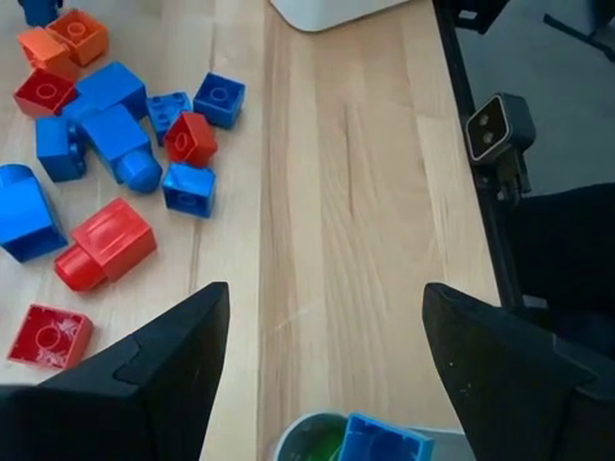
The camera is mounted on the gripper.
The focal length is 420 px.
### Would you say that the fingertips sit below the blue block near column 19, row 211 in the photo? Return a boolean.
True.

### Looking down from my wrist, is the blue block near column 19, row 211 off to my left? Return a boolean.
True

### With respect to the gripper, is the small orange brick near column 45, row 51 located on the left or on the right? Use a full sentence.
The small orange brick near column 45, row 51 is positioned to the gripper's left.

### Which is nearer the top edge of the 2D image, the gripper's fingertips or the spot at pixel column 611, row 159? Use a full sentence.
The spot at pixel column 611, row 159 is nearer the top of the 2D image than the gripper's fingertips.

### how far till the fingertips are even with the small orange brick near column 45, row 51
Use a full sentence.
Looking down the gripper's axis, the fingertips are behind the small orange brick near column 45, row 51 by 22.7 centimetres.

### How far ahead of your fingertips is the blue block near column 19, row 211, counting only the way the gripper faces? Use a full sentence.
Ignoring sideways offset, the blue block near column 19, row 211 is ahead of the fingertips along the gripper's axis by 13.5 centimetres.

